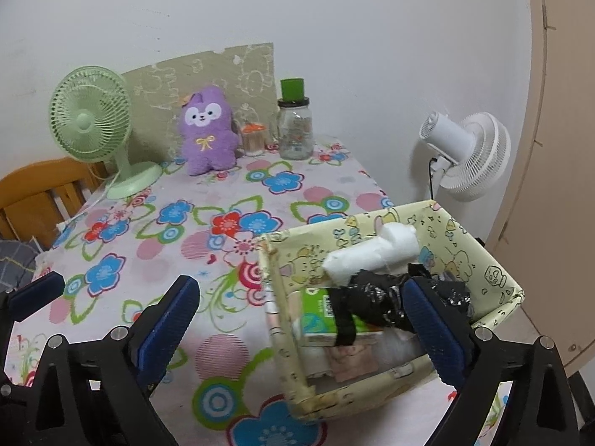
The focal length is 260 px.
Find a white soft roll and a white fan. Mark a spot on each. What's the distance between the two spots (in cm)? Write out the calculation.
White soft roll: at (394, 245), depth ≈ 20.7 cm
White fan: at (474, 148), depth ≈ 59.7 cm
Difference across the image ≈ 45.2 cm
Depth difference = 59.7 − 20.7 = 39.0 cm
Total distance = √(difference across the image² + depth difference²) = √(45.2² + 39.0²) = 59.7 cm
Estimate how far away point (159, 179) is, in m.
0.575
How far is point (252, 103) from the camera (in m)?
0.648
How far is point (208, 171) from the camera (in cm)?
58.0
